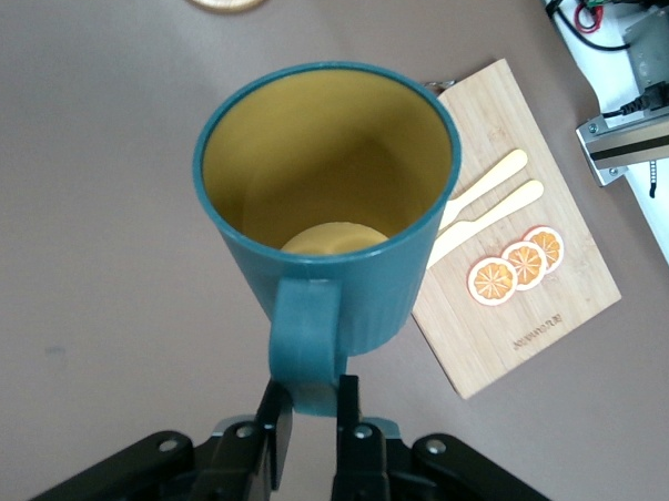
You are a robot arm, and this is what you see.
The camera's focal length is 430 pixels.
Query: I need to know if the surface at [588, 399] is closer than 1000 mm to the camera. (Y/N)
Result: Y
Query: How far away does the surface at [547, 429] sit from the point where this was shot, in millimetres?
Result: I'd say 542 mm.
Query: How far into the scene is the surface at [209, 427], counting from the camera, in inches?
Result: About 19.2 in.
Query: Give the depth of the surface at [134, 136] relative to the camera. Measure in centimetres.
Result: It's roughly 46.3 cm from the lens.
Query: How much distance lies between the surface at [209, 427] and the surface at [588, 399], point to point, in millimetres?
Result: Close to 476 mm.
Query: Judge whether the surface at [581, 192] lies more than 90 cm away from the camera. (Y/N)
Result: N
